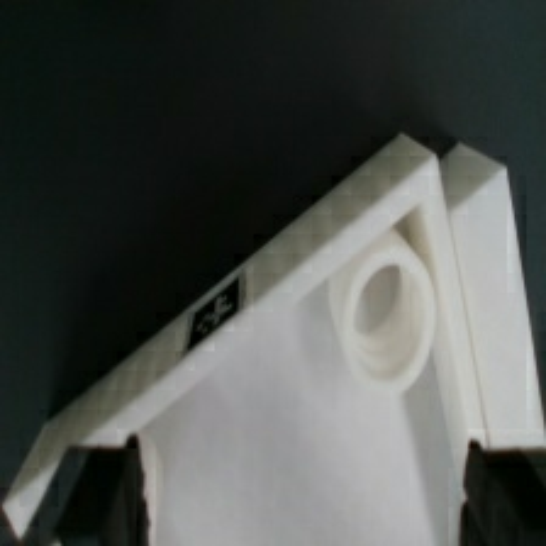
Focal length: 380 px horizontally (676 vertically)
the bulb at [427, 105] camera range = Not in frame
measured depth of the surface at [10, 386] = 161mm
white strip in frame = Yes
